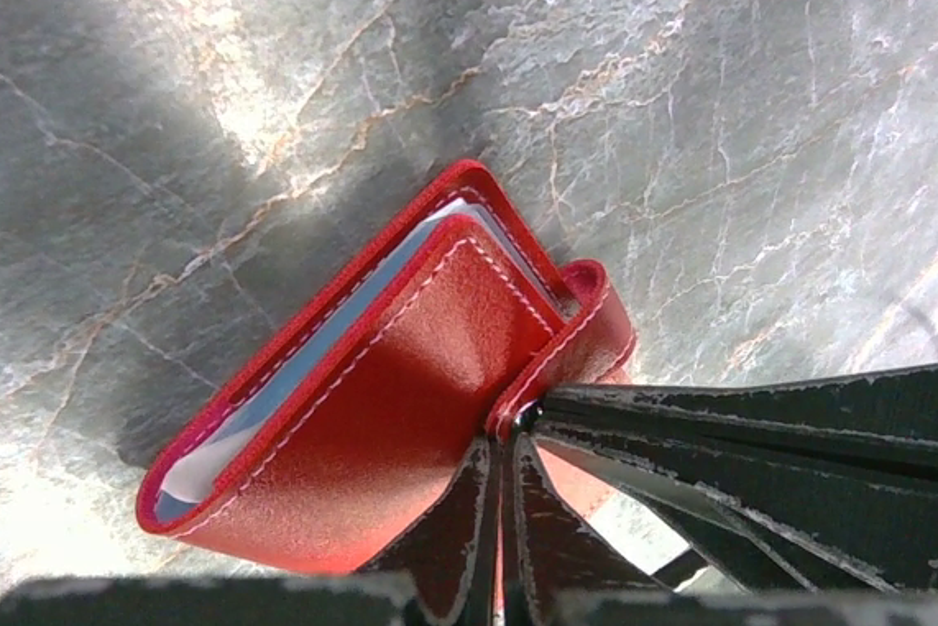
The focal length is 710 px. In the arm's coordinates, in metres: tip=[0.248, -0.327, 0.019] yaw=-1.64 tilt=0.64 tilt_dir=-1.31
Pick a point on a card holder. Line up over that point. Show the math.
Card holder: pixel (452, 324)
Where the gripper would land: (459, 404)
Gap right in the picture ≈ -0.010 m
Gap up in the picture ≈ 0.037 m
Picture right, in the arm's axes = (cos(yaw), sin(yaw)) = (cos(-1.64), sin(-1.64)) = (-0.069, -0.998)
Picture up, in the arm's axes = (-sin(yaw), cos(yaw)) = (0.998, -0.069)
Move = gap right * picture right + gap up * picture up = -0.010 * (-0.069, -0.998) + 0.037 * (0.998, -0.069) = (0.038, 0.007) m
Target = tip + move = (0.248, -0.327) + (0.038, 0.007) = (0.286, -0.320) m
Distance to move = sqrt(0.038^2 + 0.007^2) = 0.039 m
Lined up before moving (within 0.02 m)? 0.039 >= 0.02, so no
